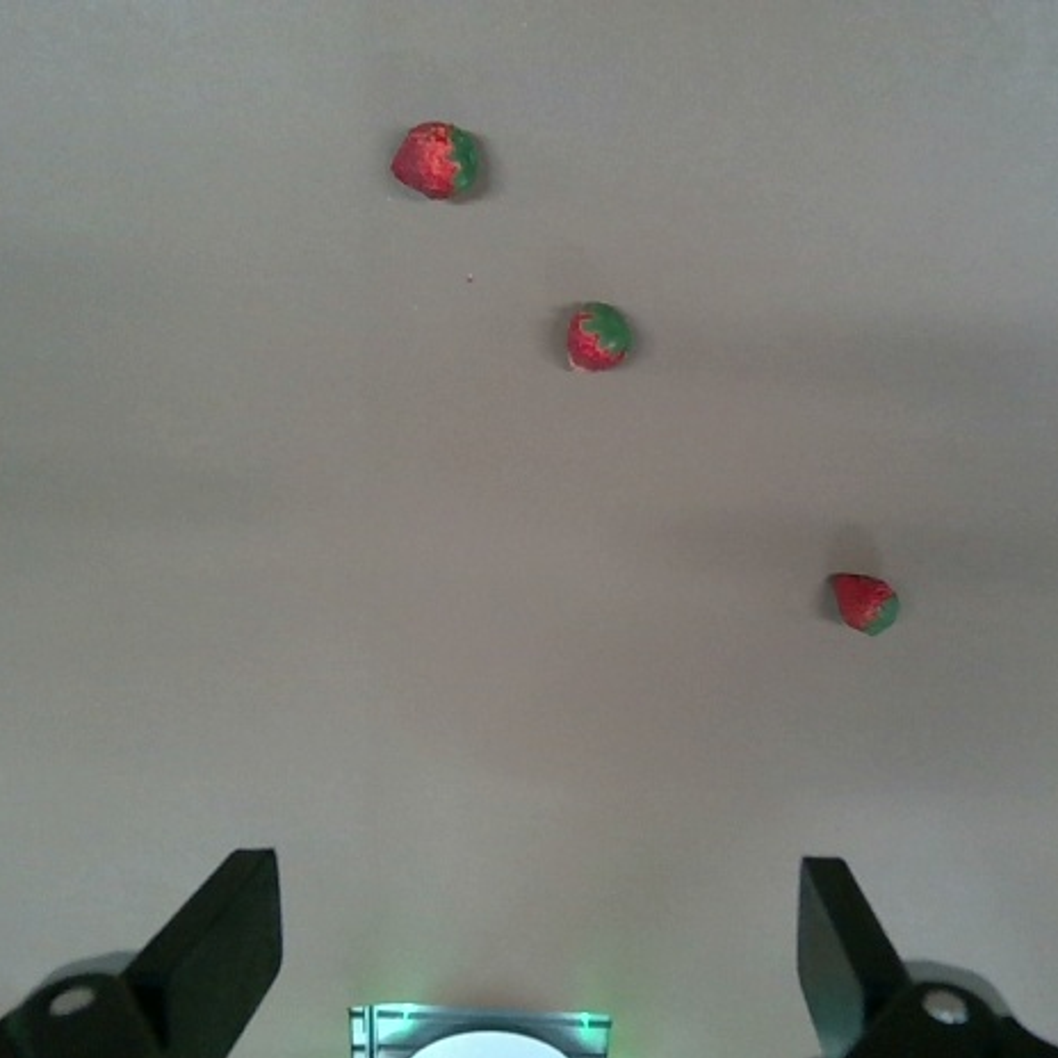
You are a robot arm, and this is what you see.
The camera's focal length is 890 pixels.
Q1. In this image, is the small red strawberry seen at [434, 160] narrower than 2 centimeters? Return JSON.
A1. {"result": false}

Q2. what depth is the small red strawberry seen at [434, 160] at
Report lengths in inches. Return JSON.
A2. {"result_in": 15.2}

